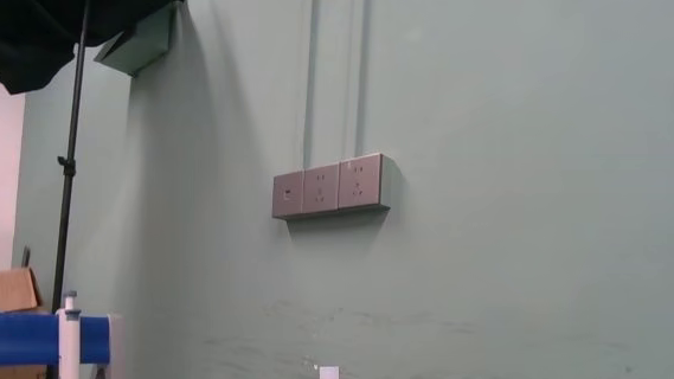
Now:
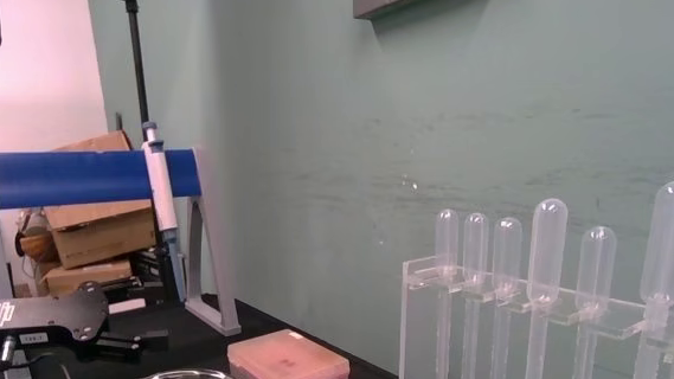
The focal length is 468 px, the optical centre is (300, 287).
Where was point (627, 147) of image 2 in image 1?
[487, 360]
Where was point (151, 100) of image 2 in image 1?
[66, 243]
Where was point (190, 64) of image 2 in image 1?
[114, 220]
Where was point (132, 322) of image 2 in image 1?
out of view
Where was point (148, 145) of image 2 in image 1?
[64, 312]
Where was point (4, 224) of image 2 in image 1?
out of view
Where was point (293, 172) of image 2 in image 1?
[201, 336]
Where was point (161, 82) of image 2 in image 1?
[81, 229]
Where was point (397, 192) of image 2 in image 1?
[299, 370]
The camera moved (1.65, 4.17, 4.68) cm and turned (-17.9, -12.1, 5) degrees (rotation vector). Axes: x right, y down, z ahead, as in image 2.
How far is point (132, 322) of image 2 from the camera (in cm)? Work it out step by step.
Match in image 1: out of view, so can't triangulate
Depth ≈ 75.3 cm
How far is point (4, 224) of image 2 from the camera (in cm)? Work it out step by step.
Match in image 1: out of view, so can't triangulate
Depth ≈ 226.4 cm
